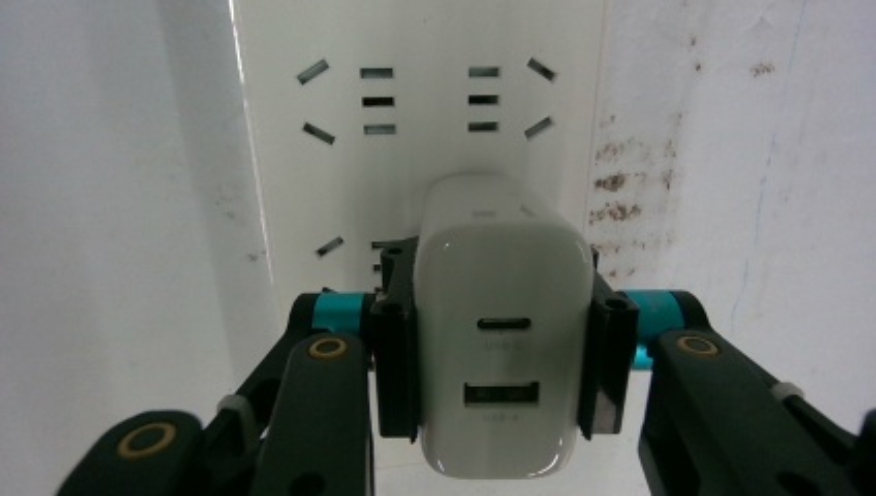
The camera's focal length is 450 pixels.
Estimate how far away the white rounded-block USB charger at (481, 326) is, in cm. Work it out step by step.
Real size ~ 2.9 cm
Opposite edges: (417, 319), (583, 339)
Size in pixels = sqrt((583 - 417)**2 + (339 - 319)**2) = 167 px
Depth = focal length * real size / size in pixels = 450 * 2.9 / 167 = 7.8 cm
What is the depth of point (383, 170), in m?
0.11
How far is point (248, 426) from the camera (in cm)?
6.7
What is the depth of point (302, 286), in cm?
11.7
